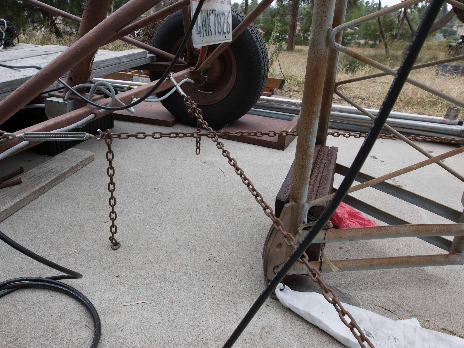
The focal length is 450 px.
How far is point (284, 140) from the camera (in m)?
2.409
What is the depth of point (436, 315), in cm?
129.2
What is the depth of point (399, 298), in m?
1.349
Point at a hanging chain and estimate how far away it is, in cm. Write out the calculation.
Location: (111, 188)
Edge pixels: (108, 129), (114, 249)
Size in the image = √((114 − 108)² + (249 − 129)²) = 120 px
True size ≈ 40.6 cm
Distance from the camera = focal length × true size / size in the image = 450 × 40.6 / 120 = 152.2 cm
